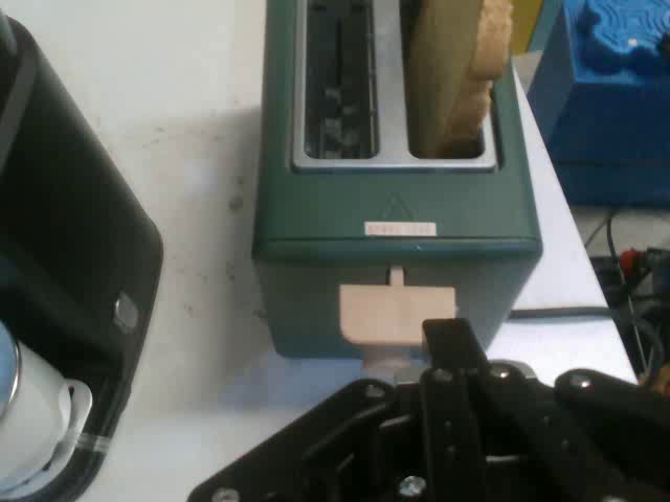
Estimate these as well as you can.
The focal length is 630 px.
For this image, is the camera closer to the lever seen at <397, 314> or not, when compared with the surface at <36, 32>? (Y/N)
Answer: Y
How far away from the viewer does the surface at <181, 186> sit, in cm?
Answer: Roughly 47.7 cm
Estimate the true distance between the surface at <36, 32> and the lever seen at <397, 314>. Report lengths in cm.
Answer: Roughly 45.5 cm
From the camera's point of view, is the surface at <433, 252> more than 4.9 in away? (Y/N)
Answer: Y
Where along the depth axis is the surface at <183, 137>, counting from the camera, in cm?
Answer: Roughly 49.9 cm
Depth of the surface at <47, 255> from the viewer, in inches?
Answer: Roughly 11.6 in
